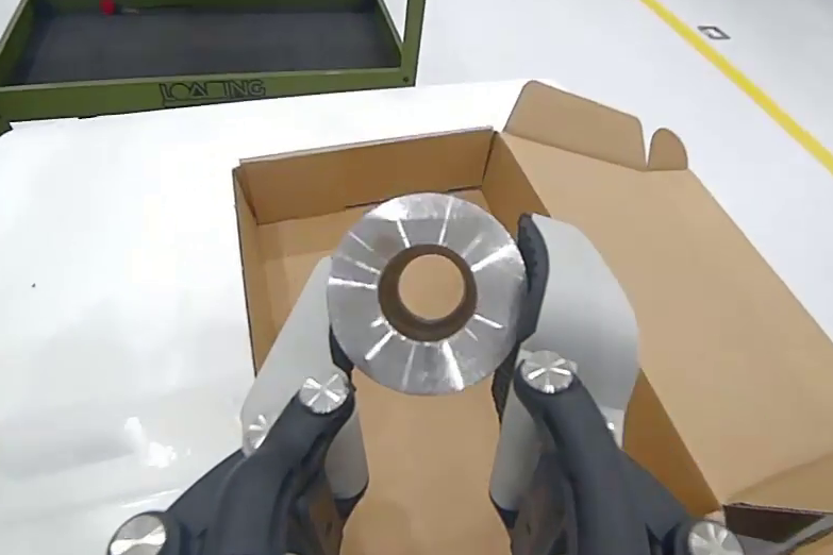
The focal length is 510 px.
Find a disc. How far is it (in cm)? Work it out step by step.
Pixel: (405, 351)
Edges: (408, 392), (441, 194)
Apparent size = sqrt((441 - 408)^2 + (392 - 194)^2) = 201 px
Physical size: about 4.1 cm
Distance = focal length * physical size / apparent size = 510 * 4.1 / 201 = 10.4 cm
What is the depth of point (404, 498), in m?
0.309
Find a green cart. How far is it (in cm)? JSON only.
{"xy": [79, 47], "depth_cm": 86.8}
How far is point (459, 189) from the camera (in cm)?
47.2
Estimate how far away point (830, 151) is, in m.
1.700
